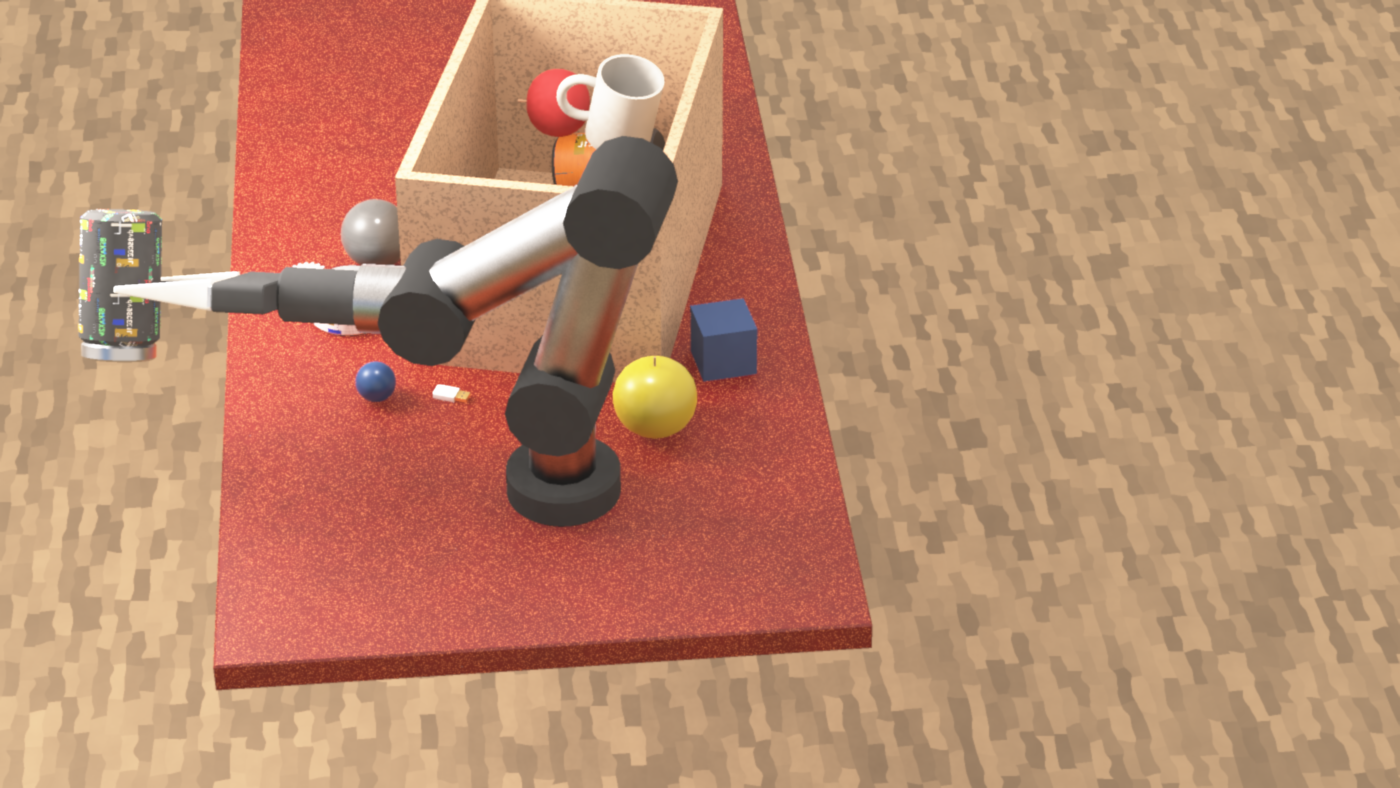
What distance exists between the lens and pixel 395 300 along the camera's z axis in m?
2.80

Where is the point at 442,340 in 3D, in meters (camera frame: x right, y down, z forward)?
(-0.237, -0.049, 2.817)

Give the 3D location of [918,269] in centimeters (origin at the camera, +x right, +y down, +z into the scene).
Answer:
(33.2, -18.9, 465.2)

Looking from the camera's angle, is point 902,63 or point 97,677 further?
point 902,63

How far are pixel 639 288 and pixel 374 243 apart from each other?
0.34m

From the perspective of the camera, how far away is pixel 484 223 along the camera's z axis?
297.3 cm

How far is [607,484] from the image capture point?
9.429 ft

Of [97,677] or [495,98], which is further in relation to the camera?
[97,677]

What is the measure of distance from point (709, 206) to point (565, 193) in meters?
0.57

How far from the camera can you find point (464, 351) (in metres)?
3.07

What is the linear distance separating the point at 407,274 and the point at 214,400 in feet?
5.31

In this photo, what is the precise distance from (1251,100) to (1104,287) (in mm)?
622

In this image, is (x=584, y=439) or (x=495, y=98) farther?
(x=495, y=98)

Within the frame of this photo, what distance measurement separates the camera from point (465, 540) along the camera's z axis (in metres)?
2.86

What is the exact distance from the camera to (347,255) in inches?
127.69

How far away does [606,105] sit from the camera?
3.12m

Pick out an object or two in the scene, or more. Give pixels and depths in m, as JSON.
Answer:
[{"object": "ball", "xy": [375, 381], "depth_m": 3.007}, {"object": "mug", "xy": [618, 99], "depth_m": 3.107}]

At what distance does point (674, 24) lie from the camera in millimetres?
3232
